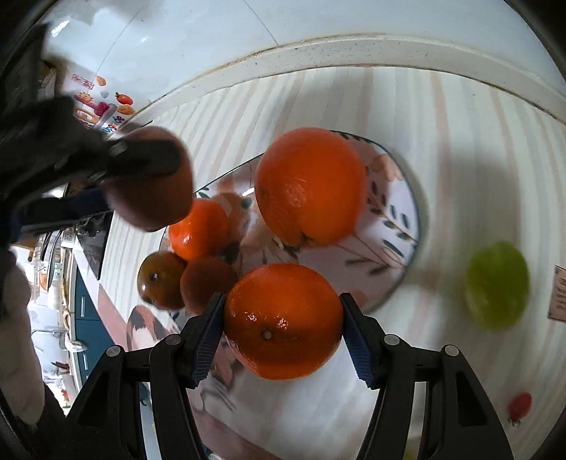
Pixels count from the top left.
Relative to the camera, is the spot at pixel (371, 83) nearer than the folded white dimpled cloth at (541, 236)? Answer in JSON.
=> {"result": null}
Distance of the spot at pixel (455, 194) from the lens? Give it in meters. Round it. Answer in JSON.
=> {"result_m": 0.14}
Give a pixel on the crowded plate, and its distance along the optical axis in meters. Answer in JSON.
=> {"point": [406, 219], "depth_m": 0.13}
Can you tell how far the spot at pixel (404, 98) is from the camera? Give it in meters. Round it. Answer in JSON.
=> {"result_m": 0.17}
